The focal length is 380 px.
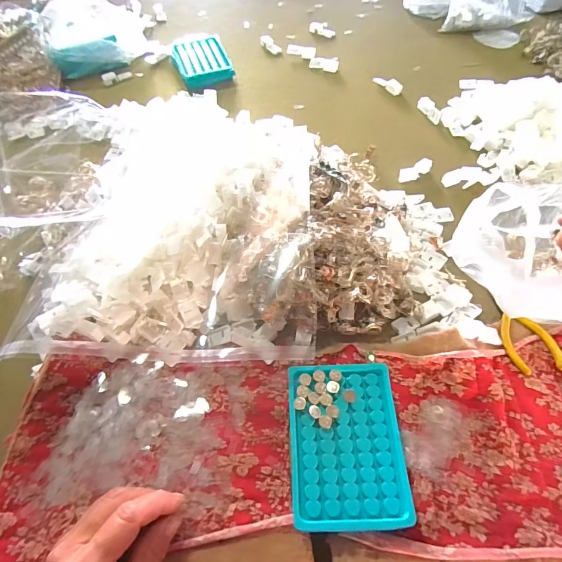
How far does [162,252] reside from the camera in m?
0.414

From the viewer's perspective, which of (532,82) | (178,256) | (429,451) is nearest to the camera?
(429,451)

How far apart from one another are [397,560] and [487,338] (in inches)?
8.92

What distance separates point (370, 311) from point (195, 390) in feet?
0.689

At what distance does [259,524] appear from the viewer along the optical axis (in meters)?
0.321

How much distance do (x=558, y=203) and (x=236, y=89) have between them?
1.833 feet

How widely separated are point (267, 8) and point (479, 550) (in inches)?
40.78

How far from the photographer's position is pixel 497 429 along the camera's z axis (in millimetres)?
355

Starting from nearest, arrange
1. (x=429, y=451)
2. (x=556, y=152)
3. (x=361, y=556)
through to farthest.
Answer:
(x=361, y=556)
(x=429, y=451)
(x=556, y=152)

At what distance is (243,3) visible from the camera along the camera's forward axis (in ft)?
2.951

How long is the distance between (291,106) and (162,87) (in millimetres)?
240

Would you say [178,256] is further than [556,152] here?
No

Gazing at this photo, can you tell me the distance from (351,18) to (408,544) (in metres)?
0.952

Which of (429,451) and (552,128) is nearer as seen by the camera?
(429,451)

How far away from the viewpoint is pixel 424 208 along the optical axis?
52.6 centimetres

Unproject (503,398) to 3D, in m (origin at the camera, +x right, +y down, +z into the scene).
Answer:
(0.215, 0.114, 0.370)

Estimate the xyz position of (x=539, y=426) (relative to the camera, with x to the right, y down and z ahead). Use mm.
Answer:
(244, 137, 360)

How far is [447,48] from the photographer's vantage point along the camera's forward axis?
0.776 meters

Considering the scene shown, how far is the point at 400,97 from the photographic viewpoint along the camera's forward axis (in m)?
0.676

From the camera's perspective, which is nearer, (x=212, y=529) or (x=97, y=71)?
(x=212, y=529)

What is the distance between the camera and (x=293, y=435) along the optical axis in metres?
0.338

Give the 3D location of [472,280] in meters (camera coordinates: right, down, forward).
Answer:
(0.224, 0.000, 0.446)

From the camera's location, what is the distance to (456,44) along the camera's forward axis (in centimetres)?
78.2
